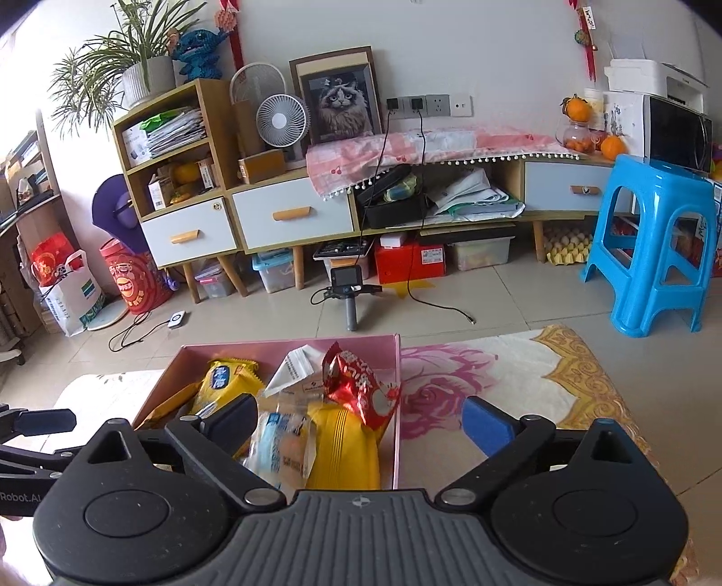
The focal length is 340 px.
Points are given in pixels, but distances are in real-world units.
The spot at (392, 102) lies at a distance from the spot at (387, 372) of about 1050 millimeters.
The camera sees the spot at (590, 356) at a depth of 307 millimeters.
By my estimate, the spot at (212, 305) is 1196 millimeters from the camera.
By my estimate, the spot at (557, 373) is 294 millimeters from the camera.
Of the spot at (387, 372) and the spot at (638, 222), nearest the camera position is the spot at (387, 372).
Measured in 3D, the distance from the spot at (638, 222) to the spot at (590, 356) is 1084 millimeters.
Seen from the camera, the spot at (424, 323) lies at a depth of 926 millimeters.
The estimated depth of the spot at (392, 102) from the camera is 995 millimeters.
